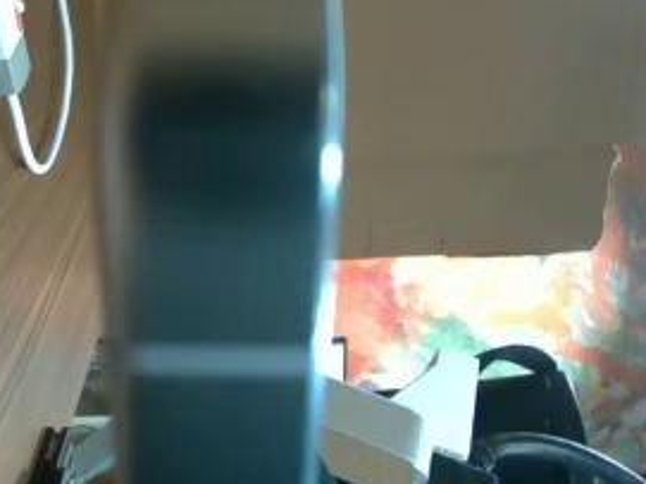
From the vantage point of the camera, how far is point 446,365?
18.7 centimetres

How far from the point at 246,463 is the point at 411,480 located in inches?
4.27

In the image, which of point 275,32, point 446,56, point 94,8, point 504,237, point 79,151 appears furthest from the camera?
point 504,237

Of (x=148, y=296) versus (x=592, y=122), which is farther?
(x=592, y=122)

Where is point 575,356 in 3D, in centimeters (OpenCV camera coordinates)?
(91.7, 41.6, 298.9)

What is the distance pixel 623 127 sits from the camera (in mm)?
994

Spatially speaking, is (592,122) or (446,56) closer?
(446,56)

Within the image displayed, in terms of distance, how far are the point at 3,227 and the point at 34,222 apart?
0.076m

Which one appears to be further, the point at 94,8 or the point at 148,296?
the point at 94,8

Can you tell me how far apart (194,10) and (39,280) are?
0.640m

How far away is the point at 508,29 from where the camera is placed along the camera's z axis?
90.3cm

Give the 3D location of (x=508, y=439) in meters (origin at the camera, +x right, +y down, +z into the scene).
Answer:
(0.056, 0.060, 0.247)

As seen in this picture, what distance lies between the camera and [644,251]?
2.824 meters

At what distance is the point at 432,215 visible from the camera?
1.026 m

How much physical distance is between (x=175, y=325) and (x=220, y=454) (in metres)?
0.011

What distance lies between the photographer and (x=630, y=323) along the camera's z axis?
9.663 ft

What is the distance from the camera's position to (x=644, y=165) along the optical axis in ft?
8.827

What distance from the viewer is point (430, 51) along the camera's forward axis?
90.3 centimetres

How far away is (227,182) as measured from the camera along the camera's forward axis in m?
0.046

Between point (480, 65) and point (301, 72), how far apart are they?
0.917m

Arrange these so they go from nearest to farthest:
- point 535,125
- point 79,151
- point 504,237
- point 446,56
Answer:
point 79,151 → point 446,56 → point 535,125 → point 504,237

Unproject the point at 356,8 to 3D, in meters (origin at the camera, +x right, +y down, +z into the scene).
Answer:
(0.036, -0.263, 0.865)
